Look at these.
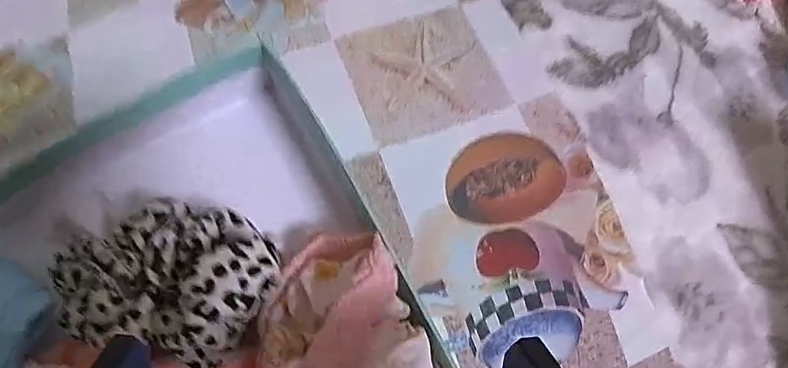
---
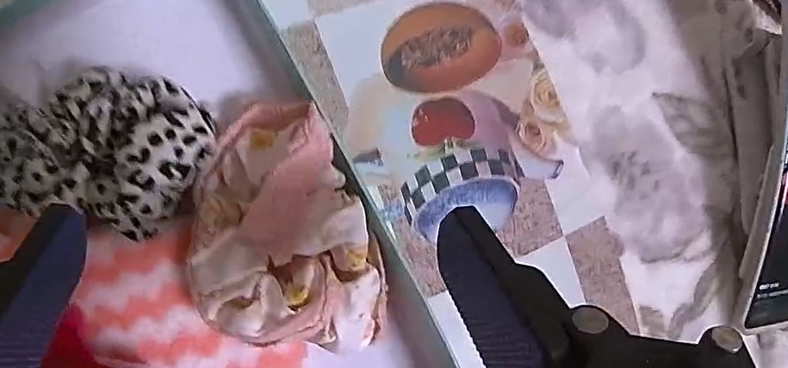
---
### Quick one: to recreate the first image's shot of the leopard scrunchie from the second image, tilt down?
No.

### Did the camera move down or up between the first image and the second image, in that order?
Down.

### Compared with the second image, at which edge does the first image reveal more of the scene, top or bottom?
Top.

